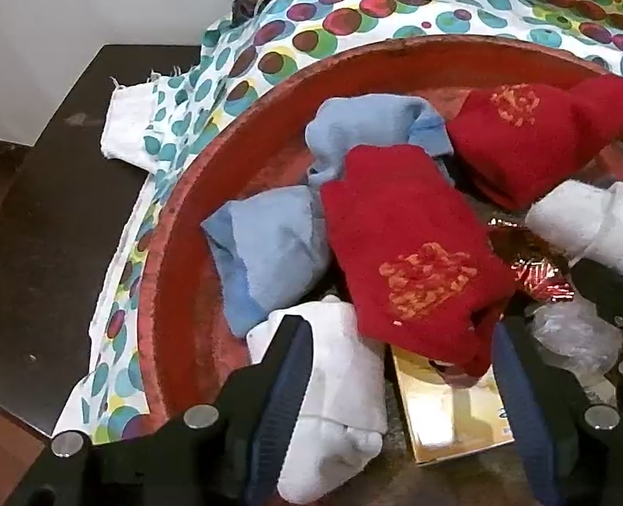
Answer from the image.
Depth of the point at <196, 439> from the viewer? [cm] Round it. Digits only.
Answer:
8
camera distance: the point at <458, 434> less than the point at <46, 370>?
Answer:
yes
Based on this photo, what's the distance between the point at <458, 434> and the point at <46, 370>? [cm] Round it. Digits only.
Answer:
40
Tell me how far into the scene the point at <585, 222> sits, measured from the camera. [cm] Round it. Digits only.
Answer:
16
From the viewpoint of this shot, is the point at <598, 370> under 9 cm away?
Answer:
no
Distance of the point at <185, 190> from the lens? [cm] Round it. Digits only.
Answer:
23
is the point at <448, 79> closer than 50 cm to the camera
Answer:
yes
